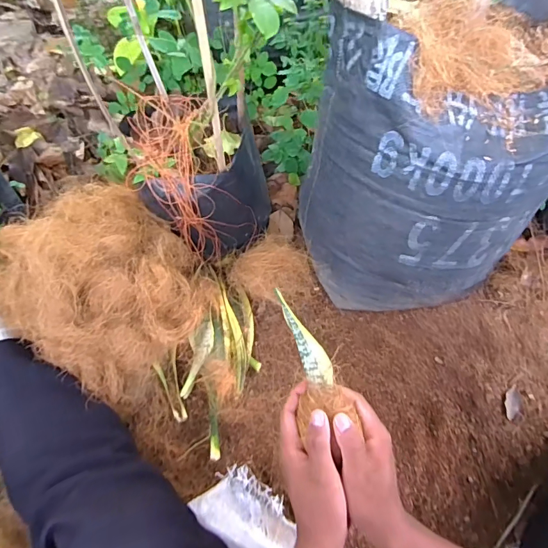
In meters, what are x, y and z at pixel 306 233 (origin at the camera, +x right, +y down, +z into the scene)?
(0.059, -0.072, 0.724)

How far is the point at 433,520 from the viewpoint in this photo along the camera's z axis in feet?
1.92

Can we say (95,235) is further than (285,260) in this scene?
No

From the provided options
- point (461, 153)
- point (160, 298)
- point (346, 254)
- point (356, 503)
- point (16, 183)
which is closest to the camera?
point (356, 503)

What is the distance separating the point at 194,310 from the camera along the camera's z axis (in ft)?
2.03

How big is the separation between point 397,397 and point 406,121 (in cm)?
42.5

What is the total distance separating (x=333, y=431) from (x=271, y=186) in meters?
0.54

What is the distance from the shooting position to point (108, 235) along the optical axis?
603mm

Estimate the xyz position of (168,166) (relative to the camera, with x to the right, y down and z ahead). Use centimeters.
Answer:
(-16.0, -16.2, 60.5)

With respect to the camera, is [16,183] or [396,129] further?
[16,183]

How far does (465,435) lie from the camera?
0.62m

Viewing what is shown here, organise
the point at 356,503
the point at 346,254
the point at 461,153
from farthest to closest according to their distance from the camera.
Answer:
the point at 346,254, the point at 461,153, the point at 356,503

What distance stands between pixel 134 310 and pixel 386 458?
0.39 m

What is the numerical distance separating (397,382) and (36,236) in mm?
582

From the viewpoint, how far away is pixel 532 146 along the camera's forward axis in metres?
0.45

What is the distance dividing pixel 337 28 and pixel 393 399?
0.54 meters

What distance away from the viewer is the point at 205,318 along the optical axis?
640 millimetres

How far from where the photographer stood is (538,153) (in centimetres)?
45.6

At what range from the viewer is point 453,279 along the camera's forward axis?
0.63 m

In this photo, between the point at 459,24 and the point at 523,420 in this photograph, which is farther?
the point at 523,420

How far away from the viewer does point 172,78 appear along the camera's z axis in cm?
88.4

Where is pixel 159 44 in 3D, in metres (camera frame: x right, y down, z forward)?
(-0.205, -0.412, 0.720)

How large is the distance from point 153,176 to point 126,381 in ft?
1.02
